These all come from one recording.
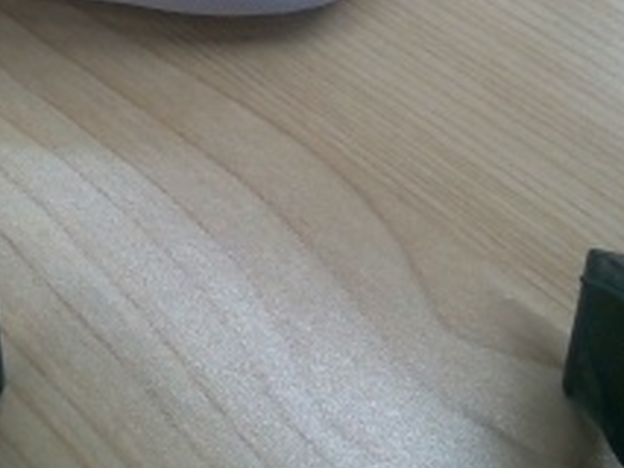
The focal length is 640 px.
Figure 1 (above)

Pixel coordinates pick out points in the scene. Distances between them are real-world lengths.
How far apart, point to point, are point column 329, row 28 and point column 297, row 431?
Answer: 3.3 in
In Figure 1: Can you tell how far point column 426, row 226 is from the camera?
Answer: 4.5 in
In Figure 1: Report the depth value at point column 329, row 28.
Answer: 5.3 in
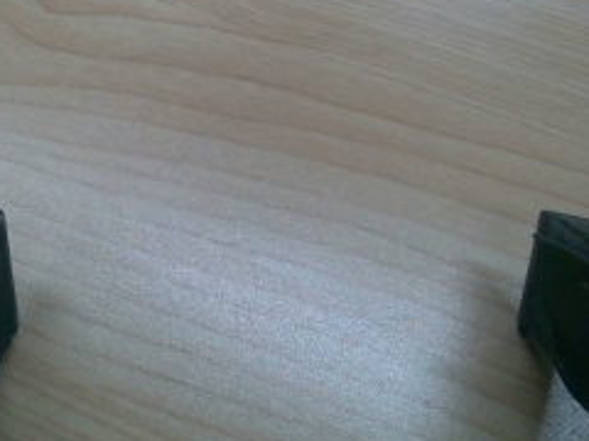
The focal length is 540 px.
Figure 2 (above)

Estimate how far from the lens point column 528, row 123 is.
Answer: 5.0 in
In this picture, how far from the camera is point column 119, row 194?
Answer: 4.2 in
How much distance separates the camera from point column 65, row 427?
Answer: 3.5 in
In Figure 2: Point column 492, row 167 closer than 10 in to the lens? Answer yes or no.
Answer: yes
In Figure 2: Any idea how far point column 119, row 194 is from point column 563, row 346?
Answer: 3.2 in
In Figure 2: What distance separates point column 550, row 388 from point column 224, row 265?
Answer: 2.5 in
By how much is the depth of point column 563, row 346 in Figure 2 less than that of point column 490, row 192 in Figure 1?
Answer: 1.4 in
